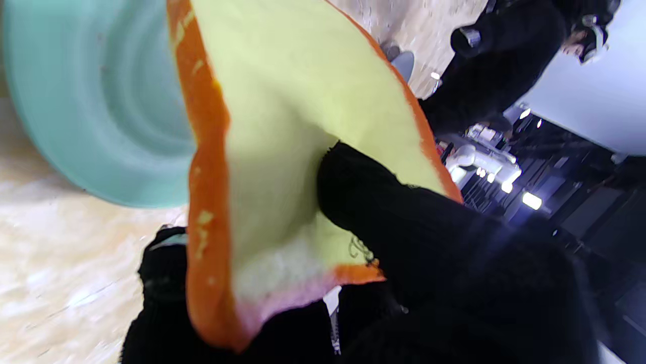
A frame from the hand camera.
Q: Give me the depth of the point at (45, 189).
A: 0.134 metres
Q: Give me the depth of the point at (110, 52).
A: 0.114 metres
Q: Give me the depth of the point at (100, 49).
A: 0.110 metres
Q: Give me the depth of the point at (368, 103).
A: 0.108 metres
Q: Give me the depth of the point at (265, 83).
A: 0.082 metres
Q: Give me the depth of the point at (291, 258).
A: 0.074 metres
